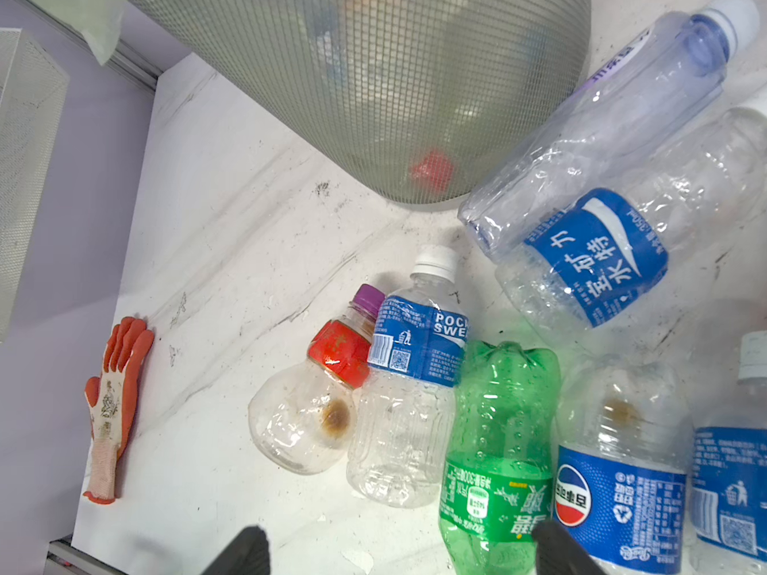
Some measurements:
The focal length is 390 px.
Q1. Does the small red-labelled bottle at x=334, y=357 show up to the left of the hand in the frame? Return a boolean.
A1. True

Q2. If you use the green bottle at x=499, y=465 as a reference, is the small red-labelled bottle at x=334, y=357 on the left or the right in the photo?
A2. left

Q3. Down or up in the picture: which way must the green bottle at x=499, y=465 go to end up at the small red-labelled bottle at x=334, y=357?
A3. up

